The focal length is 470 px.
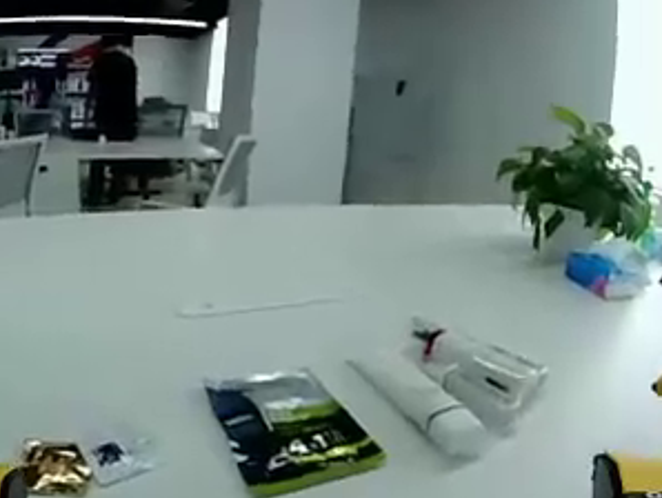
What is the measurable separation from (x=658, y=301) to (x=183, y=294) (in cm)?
92.4

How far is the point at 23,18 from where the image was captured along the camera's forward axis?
4.385 metres

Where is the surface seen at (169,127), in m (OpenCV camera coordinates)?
(-1.361, -1.031, 3.741)

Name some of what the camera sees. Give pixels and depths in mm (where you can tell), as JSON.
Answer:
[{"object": "potted plant", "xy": [583, 178], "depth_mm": 945}, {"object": "green sachet", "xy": [294, 430], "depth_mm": 392}, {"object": "clear bottle", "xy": [480, 372]}, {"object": "small gold wrapper", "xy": [56, 467], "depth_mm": 294}, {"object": "white tube", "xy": [416, 401], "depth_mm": 423}]

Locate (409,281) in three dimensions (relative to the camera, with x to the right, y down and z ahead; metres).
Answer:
(0.137, 0.056, 0.808)

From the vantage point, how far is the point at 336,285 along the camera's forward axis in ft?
2.473

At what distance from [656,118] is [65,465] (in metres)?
2.789

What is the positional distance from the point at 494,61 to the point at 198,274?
9.673 ft

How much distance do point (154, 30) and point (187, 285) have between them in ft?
19.484

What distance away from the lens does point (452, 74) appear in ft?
10.957

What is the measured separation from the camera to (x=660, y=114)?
6.623 feet

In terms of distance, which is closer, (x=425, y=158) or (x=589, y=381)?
(x=589, y=381)

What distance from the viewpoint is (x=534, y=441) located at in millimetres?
396

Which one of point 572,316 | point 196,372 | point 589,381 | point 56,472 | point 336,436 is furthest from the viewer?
point 572,316

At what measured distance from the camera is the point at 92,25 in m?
4.951

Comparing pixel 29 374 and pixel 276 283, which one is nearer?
pixel 29 374

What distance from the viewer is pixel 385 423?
41.9 cm

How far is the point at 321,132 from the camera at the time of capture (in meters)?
3.309
